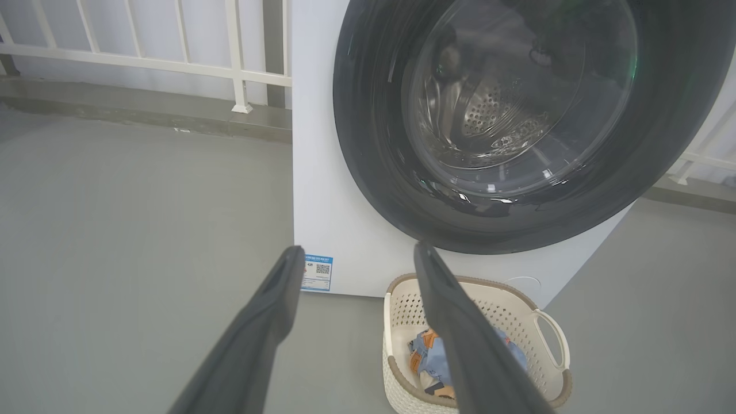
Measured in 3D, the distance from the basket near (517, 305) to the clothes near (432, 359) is 0.209 meters.
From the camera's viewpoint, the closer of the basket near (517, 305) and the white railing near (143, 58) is the basket.
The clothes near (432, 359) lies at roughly 0.479 meters from the camera.
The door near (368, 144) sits 0.383 meters from the camera.
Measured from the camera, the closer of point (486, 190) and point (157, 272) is point (486, 190).
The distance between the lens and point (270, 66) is 1.133 meters.
